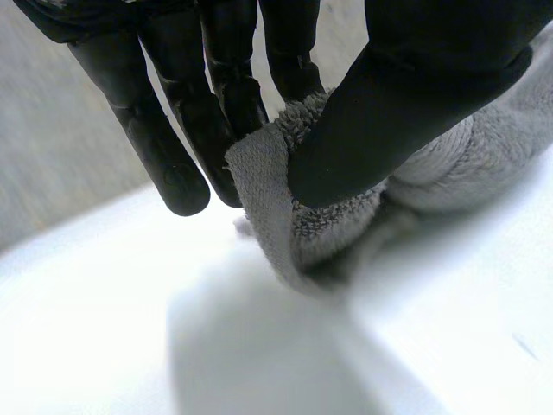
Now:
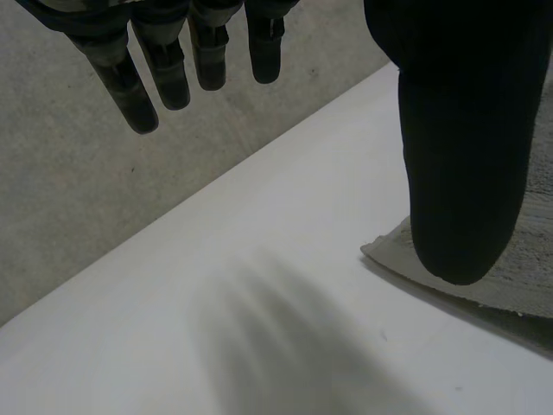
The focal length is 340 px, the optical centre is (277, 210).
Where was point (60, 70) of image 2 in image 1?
out of view
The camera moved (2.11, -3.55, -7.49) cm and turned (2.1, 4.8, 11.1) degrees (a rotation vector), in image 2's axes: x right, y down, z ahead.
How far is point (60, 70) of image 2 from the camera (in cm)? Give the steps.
In image 1: out of view, so can't triangulate
Depth ≈ 51.8 cm
